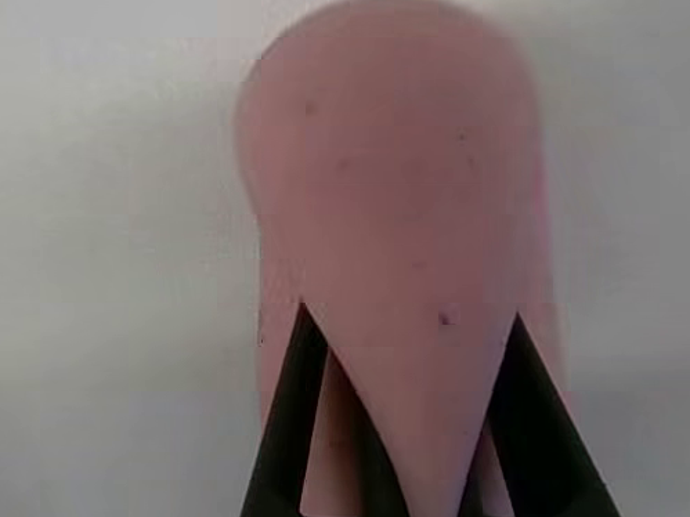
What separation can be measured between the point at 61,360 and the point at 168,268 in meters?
0.030

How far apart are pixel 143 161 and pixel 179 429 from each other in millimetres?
57

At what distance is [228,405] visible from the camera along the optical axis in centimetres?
18.7

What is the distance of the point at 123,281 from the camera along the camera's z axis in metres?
0.183

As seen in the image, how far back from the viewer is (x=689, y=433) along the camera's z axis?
18.9 centimetres

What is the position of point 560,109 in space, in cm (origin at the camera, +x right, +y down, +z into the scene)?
(4.2, -2.9, 17.9)

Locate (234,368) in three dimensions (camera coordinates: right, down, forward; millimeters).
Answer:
(-23, 23, 186)

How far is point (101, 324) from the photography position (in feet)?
0.606

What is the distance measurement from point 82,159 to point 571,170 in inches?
3.89

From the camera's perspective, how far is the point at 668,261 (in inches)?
7.23

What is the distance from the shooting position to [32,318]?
0.605ft

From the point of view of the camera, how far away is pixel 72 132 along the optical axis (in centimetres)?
17.9

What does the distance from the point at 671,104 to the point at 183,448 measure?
122 mm

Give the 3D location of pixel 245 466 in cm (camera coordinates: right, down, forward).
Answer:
(-2.1, 4.4, 18.9)

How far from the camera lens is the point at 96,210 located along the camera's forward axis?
0.181m

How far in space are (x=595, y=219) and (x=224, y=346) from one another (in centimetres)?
8.0

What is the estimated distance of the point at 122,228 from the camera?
18.2 cm

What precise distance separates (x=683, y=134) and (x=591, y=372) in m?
0.051
